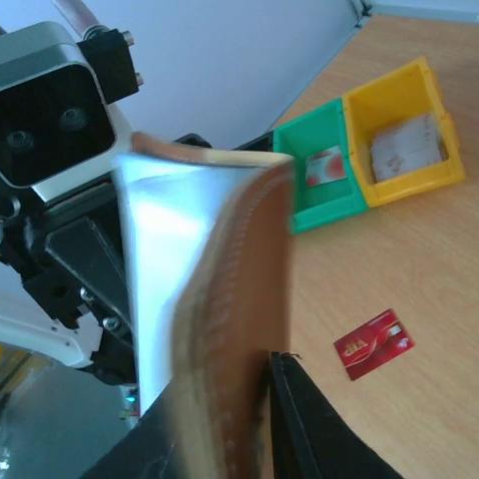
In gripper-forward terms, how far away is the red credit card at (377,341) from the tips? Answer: 29.3 centimeters from the fingertips.
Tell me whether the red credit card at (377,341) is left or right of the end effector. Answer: Right, as far as I can tell.
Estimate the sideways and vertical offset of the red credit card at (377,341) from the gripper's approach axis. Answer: It's 16.1 centimeters right and 24.2 centimeters down.
